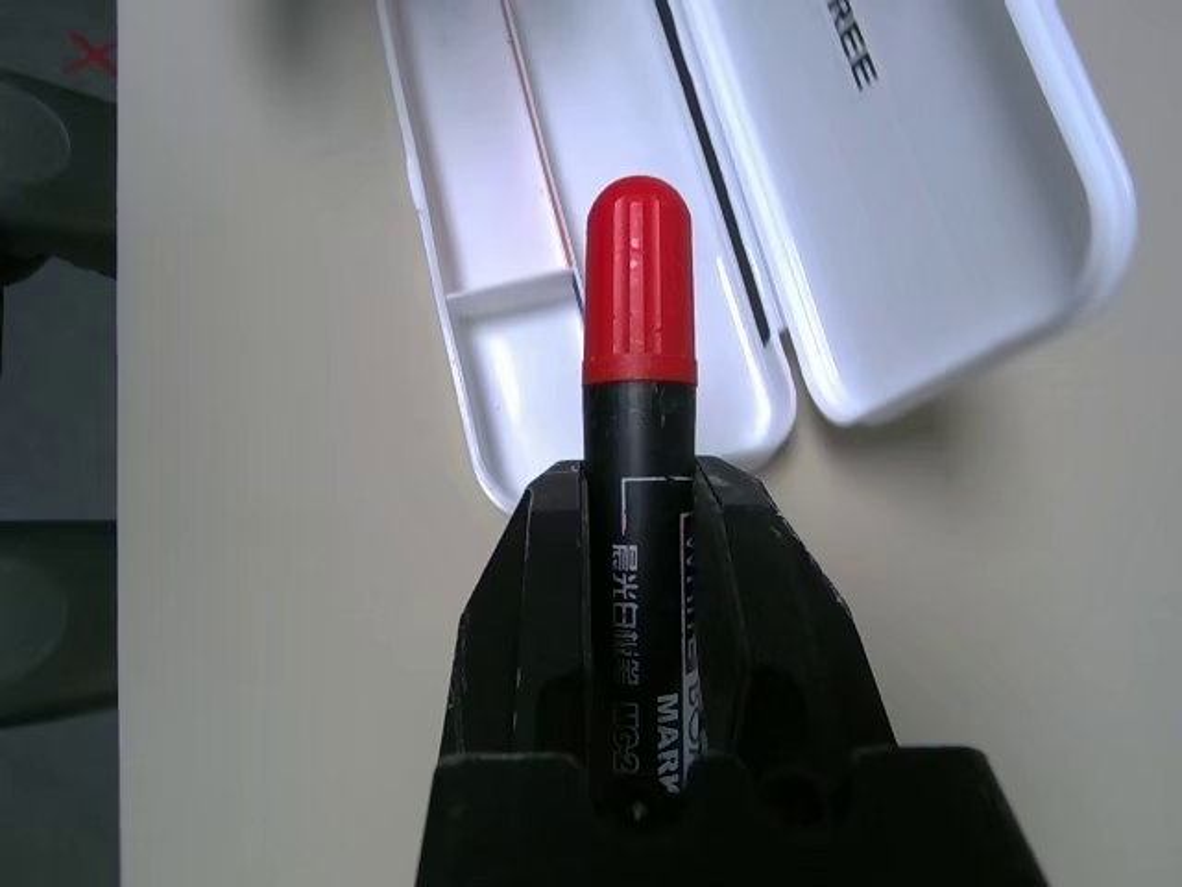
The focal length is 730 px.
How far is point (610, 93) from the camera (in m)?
0.218
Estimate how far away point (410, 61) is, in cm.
22.4
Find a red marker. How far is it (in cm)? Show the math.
Pixel: (638, 352)
Endpoints: (635, 178), (647, 811)
Size in pixels = sqrt((647 - 635)^2 + (811 - 178)^2) = 633 px
True size ≈ 9.6 cm
Distance = focal length * true size / size in pixels = 730 * 9.6 / 633 = 11.1 cm
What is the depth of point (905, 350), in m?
0.155
